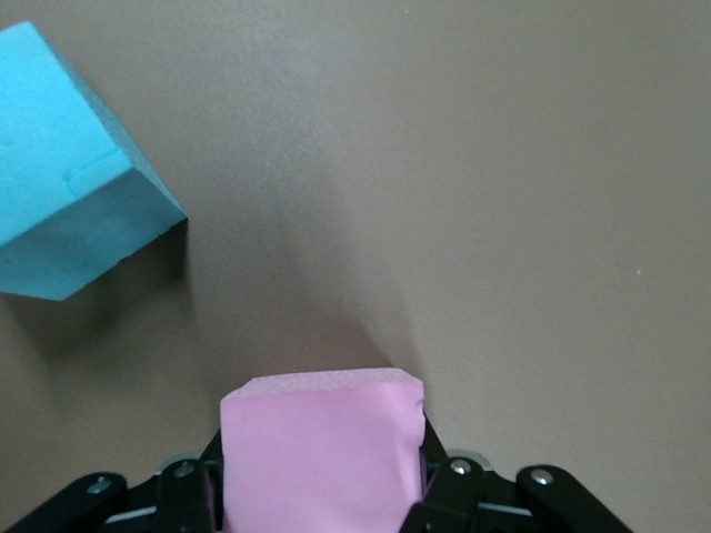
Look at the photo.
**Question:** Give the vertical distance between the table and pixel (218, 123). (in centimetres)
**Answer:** 0.0

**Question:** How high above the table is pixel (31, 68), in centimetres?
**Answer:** 5.9

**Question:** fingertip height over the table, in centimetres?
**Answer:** 1.6

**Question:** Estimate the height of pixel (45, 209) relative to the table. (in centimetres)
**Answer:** 5.9

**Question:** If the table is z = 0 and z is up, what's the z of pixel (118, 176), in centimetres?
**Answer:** 5.8

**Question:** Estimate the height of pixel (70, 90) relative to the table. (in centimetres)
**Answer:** 5.9

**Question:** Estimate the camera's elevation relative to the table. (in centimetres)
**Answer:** 18.8

